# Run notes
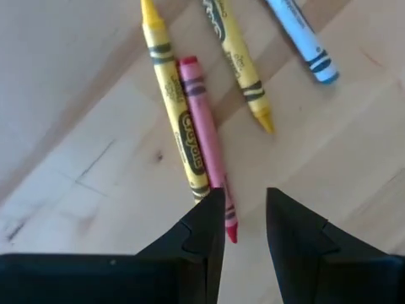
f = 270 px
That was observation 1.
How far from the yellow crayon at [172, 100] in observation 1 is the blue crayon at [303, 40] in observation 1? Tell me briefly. I'd say 58 mm.
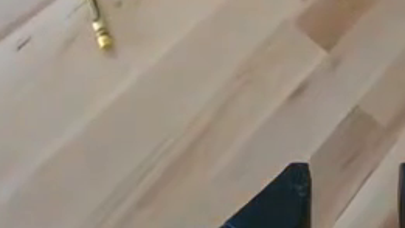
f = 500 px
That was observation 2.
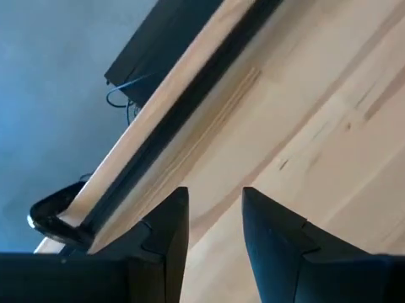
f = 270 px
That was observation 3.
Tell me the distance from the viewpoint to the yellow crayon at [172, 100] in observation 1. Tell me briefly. 110 mm from the camera.
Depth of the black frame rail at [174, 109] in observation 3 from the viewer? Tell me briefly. I'd estimate 279 mm.
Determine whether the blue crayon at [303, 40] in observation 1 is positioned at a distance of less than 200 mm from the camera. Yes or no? Yes.
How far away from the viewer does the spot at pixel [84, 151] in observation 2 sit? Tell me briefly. Its depth is about 372 mm.
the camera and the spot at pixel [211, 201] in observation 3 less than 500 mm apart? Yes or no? Yes.
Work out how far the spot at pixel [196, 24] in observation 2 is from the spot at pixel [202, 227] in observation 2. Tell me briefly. The distance is about 156 mm.
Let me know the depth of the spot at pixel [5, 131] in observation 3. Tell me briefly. Around 1233 mm.
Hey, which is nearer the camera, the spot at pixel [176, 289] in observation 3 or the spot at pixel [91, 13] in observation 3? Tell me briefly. The spot at pixel [176, 289] in observation 3, by the look of it.
